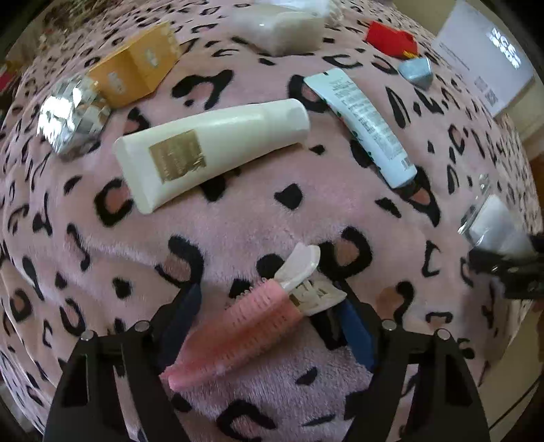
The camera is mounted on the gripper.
Q: Determine whether the surface at <129, 72> is located at a distance greater than 200 millimeters from the camera. Answer in JSON.
A: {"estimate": false}
Q: Is it the surface at <183, 280> or the surface at <363, 141> that's closer to the camera? Answer in JSON.
A: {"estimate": "surface at <183, 280>"}
Q: What distance separates the surface at <129, 72> from the surface at <138, 246> (millimeters)? A rough figure will do. Answer in JSON.
A: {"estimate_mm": 122}
Q: Tell me by how much the surface at <263, 101> is farther from the camera than the surface at <368, 332>. Give it in millimeters. A rough figure will do. Answer in JSON.
A: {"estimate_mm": 55}
Q: Work out how far the surface at <138, 246> is from the camera's viewpoint. Give it in millimeters. A rough figure will do. Answer in JSON.
A: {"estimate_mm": 98}
Q: What's the spatial distance between the surface at <363, 141> and the surface at <194, 190> (millimeters)? A rough figure will do. Answer in JSON.
A: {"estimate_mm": 111}
